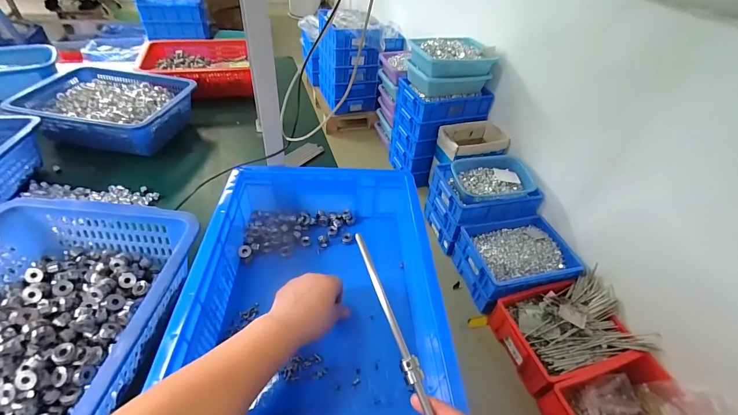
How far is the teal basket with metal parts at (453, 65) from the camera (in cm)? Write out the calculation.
Edge pixels: (410, 58), (498, 57)
True span ~ 44.1 cm
Span in pixels = sqrt((498 - 410)**2 + (58 - 57)**2) = 88 px
Focal length ~ 340 px
Distance from the camera = focal length * true span / span in pixels = 340 * 44.1 / 88 = 170.4 cm
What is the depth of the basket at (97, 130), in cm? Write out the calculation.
Edge pixels: (4, 101), (185, 126)
True span ~ 41.6 cm
Span in pixels = sqrt((185 - 4)**2 + (126 - 101)**2) = 183 px
Distance from the camera = focal length * true span / span in pixels = 340 * 41.6 / 183 = 77.3 cm
